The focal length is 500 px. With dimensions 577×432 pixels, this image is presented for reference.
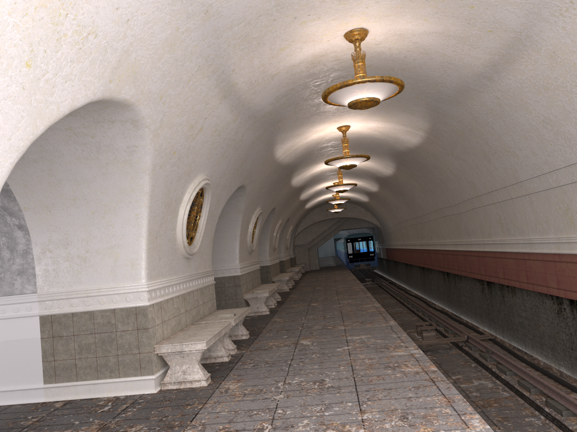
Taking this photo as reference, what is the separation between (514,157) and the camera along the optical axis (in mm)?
8063

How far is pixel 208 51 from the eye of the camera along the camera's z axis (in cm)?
493

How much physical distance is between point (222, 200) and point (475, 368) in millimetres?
5718

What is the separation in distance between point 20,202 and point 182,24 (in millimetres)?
2919

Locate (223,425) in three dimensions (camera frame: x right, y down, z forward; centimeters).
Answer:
(-55, 179, 427)

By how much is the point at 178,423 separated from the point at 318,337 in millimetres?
3859

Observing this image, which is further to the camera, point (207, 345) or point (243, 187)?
point (243, 187)

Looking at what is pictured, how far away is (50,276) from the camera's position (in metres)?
5.77

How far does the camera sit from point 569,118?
604cm

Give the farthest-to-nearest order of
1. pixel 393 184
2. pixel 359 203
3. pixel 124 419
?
pixel 359 203 > pixel 393 184 > pixel 124 419

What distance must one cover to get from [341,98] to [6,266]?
4.41m

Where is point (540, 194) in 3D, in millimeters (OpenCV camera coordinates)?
(3946, -340, 7820)

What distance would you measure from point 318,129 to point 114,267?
616 centimetres

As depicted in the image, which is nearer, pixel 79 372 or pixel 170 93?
pixel 170 93

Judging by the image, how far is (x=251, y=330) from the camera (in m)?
9.42

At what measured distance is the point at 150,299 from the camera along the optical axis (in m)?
5.74

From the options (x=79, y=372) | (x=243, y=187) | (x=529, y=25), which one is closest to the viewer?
(x=529, y=25)

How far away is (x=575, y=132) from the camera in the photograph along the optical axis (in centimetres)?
613

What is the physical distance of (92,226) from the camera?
5.69 meters

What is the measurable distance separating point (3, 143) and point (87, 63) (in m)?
0.85

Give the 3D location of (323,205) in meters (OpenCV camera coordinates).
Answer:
(2.13, -0.63, 30.15)

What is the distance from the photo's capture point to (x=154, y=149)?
207 inches
